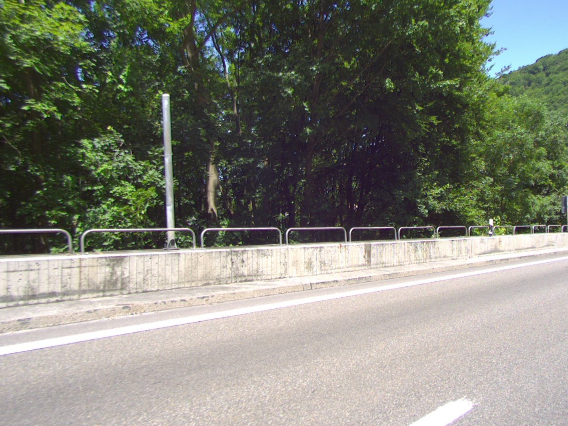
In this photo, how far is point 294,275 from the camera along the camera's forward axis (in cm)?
926

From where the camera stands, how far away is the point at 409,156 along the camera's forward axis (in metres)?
20.0

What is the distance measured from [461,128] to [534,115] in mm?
7658

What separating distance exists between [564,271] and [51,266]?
1275cm

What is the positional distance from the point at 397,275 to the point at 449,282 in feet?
4.47

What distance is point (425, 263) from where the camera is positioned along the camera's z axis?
39.2 feet

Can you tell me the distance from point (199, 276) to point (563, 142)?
41.9 meters

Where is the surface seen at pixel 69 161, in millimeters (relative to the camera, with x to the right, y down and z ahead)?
(-6072, -1390, 11809)

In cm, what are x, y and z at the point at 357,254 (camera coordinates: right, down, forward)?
(194, 106, 1054)

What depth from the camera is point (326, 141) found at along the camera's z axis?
18006mm

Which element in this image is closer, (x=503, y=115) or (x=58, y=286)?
(x=58, y=286)

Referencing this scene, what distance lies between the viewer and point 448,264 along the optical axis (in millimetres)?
11903

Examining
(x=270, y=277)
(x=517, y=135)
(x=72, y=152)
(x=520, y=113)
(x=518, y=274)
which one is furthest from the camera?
(x=520, y=113)

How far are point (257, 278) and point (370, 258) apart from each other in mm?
3645

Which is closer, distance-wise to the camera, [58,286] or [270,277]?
[58,286]

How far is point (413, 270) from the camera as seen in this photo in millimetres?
10777

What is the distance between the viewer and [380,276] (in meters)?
9.92

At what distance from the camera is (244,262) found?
8.42m

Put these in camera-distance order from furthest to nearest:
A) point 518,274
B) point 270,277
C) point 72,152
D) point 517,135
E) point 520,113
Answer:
1. point 520,113
2. point 517,135
3. point 72,152
4. point 518,274
5. point 270,277

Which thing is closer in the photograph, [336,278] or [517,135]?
[336,278]

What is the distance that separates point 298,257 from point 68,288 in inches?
184

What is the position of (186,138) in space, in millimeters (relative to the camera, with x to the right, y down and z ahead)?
(-3024, -2239, 12829)

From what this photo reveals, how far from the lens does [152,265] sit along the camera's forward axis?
730 cm
